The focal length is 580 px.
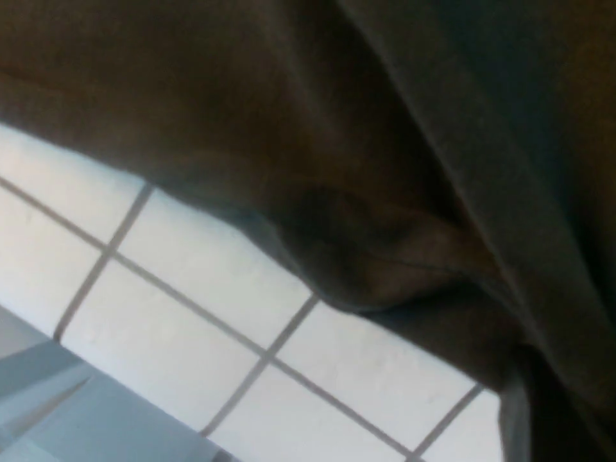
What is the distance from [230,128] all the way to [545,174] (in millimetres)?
73

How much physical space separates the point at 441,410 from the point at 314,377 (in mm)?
36

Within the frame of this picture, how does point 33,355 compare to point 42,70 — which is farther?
point 33,355

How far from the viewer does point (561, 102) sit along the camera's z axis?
0.123m

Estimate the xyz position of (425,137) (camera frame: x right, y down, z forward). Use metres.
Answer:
(0.026, -0.021, 0.128)

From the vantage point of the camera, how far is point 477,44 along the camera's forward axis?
124 mm

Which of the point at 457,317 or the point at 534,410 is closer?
the point at 534,410

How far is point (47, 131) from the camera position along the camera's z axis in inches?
5.85

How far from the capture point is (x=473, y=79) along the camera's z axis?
123mm

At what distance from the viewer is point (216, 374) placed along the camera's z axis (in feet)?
0.548

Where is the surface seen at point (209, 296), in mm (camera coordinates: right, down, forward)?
(-27, 18, 161)

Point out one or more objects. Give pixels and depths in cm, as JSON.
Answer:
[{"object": "shirt", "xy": [381, 244], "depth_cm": 13.4}]

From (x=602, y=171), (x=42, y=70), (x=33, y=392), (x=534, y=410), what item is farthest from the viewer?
(x=33, y=392)

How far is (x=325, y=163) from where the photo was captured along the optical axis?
0.137 m

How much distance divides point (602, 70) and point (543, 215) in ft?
0.109

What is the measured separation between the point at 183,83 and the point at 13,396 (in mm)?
181

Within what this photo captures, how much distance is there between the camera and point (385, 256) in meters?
0.135

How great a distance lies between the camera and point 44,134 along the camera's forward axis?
149mm
